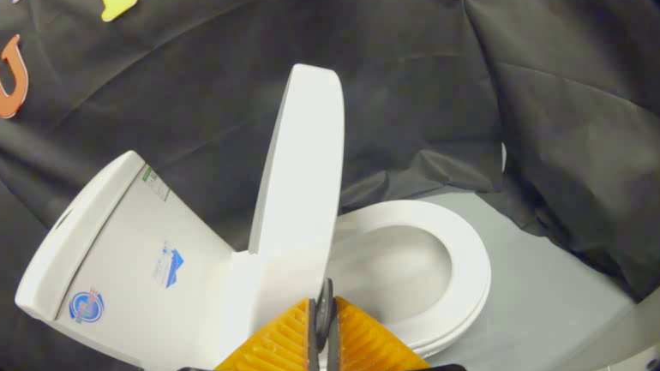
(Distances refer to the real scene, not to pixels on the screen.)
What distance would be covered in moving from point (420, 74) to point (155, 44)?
86.6 cm

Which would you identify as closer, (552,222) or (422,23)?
(422,23)

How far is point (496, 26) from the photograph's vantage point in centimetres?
51.4

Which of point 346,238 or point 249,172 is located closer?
point 346,238

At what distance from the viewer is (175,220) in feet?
1.497

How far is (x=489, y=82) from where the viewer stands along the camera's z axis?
807 millimetres

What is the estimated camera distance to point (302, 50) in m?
0.758

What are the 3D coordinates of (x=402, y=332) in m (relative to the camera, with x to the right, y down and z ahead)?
(0.105, 0.240, 0.330)

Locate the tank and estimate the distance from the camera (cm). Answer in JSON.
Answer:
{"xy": [118, 266], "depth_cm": 27.5}

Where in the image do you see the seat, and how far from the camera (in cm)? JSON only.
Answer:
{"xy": [465, 282], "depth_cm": 37.0}

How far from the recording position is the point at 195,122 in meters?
0.828

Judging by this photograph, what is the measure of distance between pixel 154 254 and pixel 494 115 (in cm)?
113.5

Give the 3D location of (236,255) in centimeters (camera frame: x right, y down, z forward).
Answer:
(-21.2, 18.2, 58.0)

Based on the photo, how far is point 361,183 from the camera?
1.155 m

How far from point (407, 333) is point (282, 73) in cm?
84.1

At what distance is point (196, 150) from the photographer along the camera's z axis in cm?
90.0

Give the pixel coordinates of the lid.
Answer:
[300, 196]

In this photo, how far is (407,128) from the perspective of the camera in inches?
38.71

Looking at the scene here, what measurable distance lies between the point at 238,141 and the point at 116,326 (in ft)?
2.657

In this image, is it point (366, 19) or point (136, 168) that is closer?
point (136, 168)
